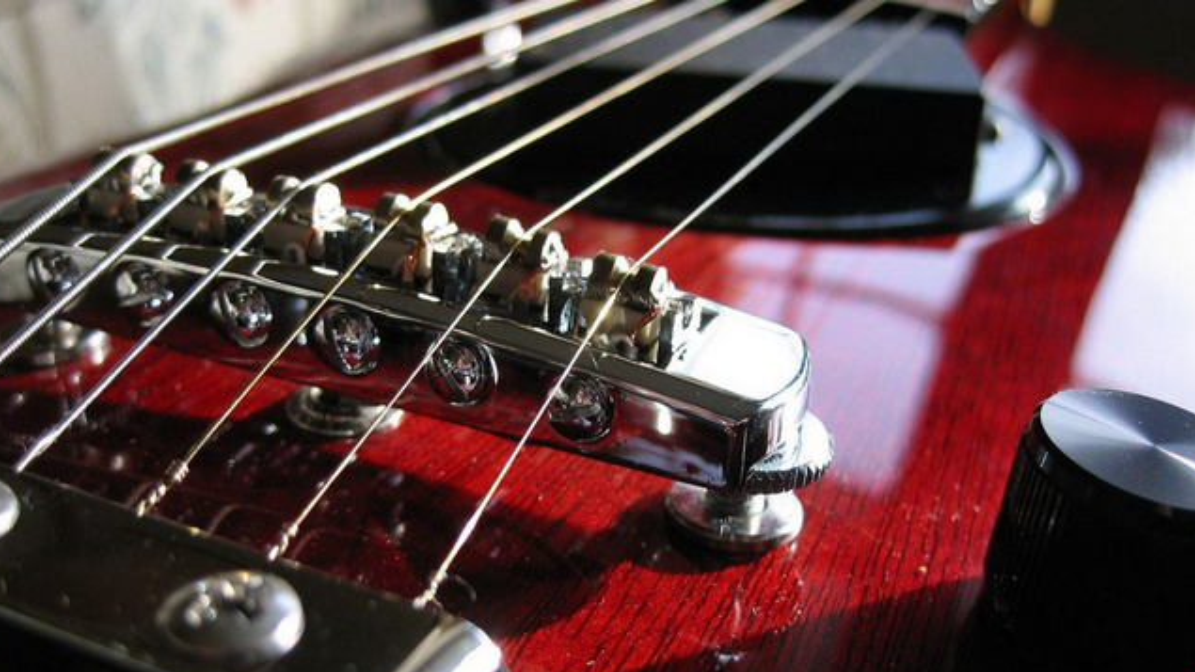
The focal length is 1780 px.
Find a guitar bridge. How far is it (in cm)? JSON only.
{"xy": [414, 292], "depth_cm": 17.2}
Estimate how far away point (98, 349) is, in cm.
19.7
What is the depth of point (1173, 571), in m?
0.147
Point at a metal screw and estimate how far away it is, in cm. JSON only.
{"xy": [234, 620], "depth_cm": 13.2}
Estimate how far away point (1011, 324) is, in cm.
22.4
